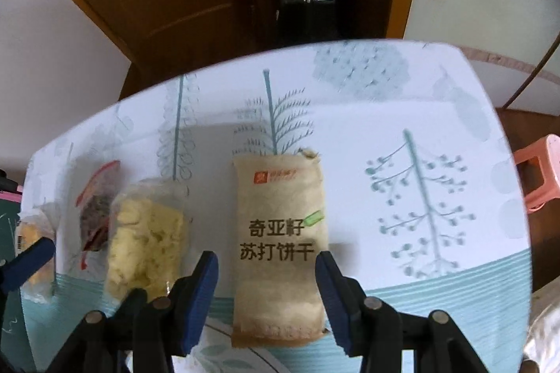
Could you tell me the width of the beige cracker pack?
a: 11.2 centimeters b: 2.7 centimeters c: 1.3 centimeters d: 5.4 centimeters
d
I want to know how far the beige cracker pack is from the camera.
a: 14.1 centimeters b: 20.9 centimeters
a
